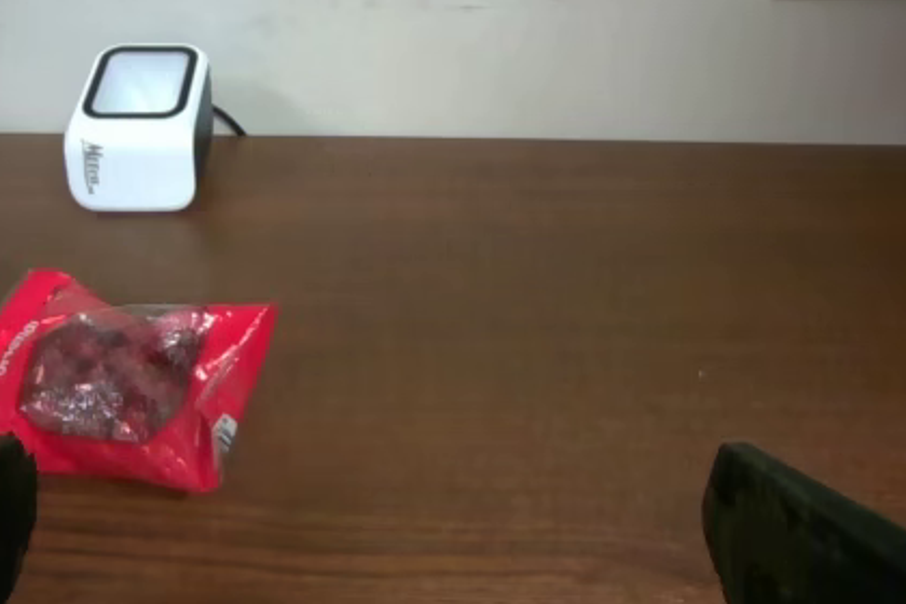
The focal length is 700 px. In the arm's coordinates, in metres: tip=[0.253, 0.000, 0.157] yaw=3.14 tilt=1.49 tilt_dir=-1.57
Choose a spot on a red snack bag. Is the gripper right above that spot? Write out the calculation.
Red snack bag: at (117, 385)
Going straight down, the gripper lands: below the picture
Offset right in the picture ≈ -0.103 m
Offset up in the picture ≈ 0.152 m
Picture right, in the arm's axes = (cos(yaw), sin(yaw)) = (cos(3.14), sin(3.14)) = (-1.000, 0.002)
Picture up, in the arm's axes = (-sin(yaw), cos(yaw)) = (-0.002, -1.000)
Move = offset right × picture right + offset up × picture up = -0.103 × (-1.000, 0.002) + 0.152 × (-0.002, -1.000) = (0.103, -0.152) m
Target = tip + move = (0.253, 0.000) + (0.103, -0.152) = (0.356, -0.152) m
Distance to move = √(0.103² + (-0.152)²) = 0.184 m
Lined up (within 0.02 m)? 0.184 ≥ 0.02, so no
